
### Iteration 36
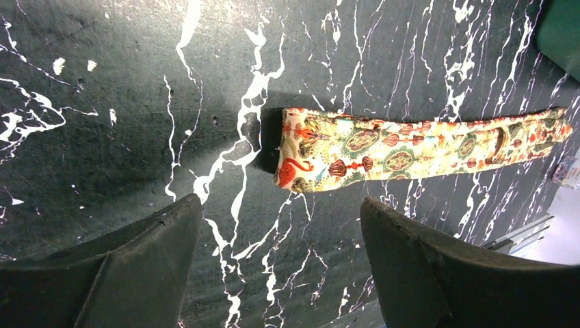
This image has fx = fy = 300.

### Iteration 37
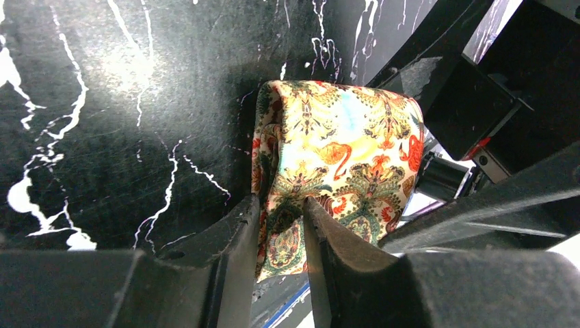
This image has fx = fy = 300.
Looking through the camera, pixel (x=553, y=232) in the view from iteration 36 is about 0.653 m away.
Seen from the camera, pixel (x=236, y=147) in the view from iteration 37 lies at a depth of 0.131 m.
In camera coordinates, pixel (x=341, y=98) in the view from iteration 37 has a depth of 0.121 m.
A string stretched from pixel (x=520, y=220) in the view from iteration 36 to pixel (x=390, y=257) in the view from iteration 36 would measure 0.613 m.
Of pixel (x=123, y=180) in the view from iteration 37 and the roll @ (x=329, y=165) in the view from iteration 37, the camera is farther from the roll @ (x=329, y=165) in the view from iteration 37.
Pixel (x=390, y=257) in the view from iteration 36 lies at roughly 0.108 m from the camera.
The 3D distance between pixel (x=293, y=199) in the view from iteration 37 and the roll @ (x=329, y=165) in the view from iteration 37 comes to 0.023 m.
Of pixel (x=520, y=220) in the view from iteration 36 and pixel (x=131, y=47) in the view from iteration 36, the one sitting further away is pixel (x=520, y=220) in the view from iteration 36.
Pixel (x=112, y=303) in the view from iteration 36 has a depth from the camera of 0.073 m.
